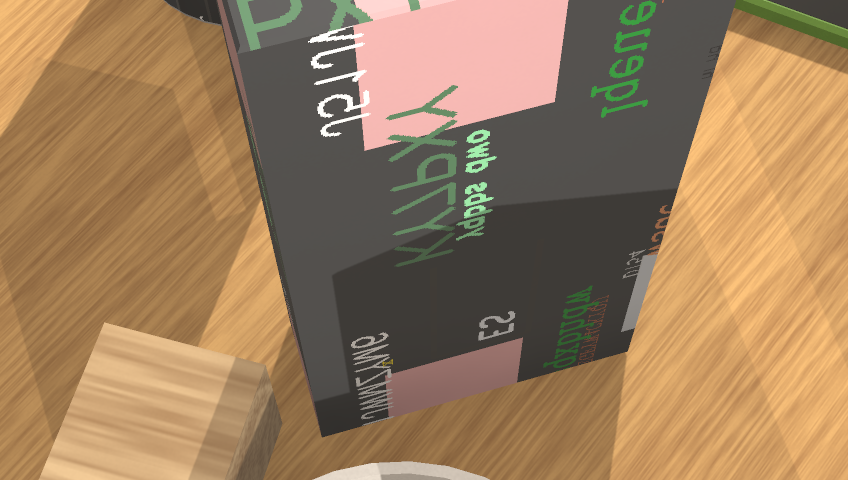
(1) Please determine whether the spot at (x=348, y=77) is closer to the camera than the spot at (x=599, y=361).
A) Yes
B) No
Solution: A)
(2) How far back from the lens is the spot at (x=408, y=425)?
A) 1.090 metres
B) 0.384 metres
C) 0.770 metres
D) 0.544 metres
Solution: B)
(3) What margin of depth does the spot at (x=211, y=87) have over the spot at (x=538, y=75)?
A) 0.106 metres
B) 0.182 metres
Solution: B)
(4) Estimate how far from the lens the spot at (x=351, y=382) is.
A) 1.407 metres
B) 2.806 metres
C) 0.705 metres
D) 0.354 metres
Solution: D)
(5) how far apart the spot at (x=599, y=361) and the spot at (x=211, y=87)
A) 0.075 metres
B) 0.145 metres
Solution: B)
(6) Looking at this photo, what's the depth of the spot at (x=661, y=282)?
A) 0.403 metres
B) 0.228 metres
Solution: A)
